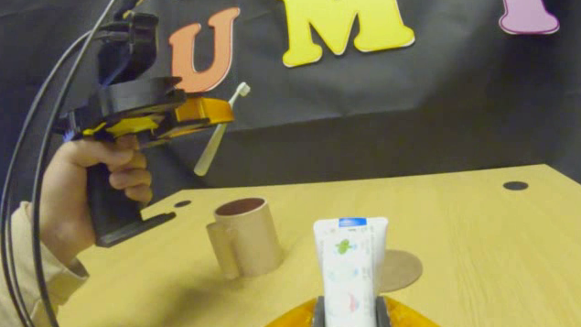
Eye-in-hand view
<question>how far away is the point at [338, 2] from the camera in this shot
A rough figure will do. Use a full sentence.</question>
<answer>In this image, the depth of the point at [338, 2] is roughly 27 inches.</answer>
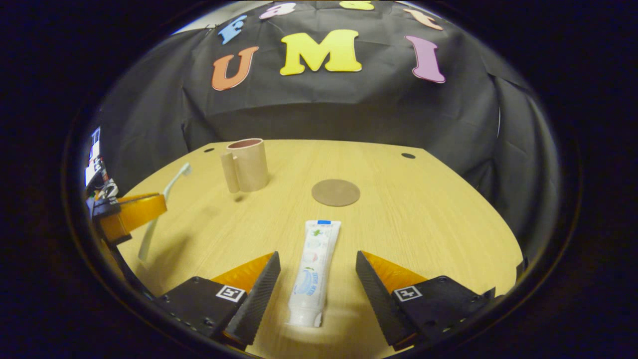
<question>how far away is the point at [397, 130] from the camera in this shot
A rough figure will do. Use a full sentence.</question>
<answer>In this image, the depth of the point at [397, 130] is roughly 22 inches.</answer>
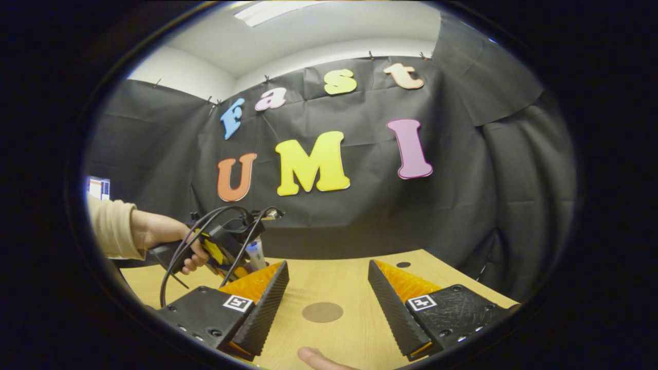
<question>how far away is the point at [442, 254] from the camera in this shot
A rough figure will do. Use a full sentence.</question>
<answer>In this image, the depth of the point at [442, 254] is roughly 21 inches.</answer>
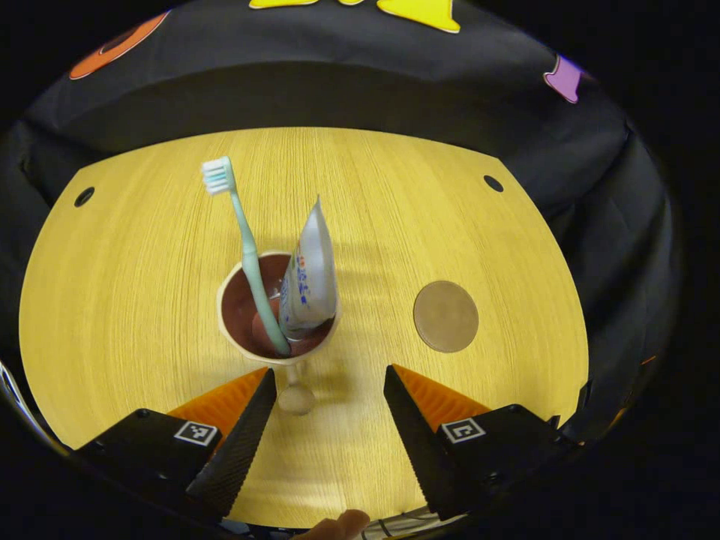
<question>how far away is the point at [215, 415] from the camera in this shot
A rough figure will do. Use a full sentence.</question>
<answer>In this image, the depth of the point at [215, 415] is roughly 3 inches.</answer>
